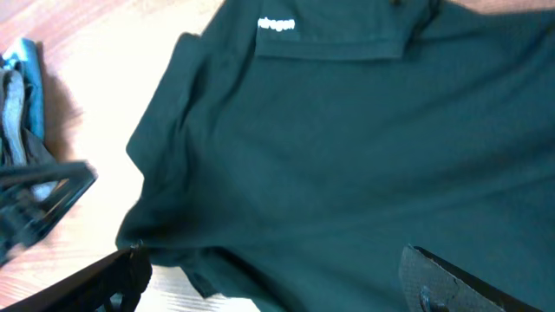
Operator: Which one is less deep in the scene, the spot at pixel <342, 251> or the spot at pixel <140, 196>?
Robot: The spot at pixel <342, 251>
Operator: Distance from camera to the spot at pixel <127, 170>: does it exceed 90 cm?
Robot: No
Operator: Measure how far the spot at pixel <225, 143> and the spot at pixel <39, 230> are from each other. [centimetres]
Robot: 19.3 cm
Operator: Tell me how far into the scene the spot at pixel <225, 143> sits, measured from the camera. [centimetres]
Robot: 32.6 cm
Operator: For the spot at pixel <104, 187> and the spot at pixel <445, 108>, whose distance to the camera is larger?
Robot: The spot at pixel <104, 187>
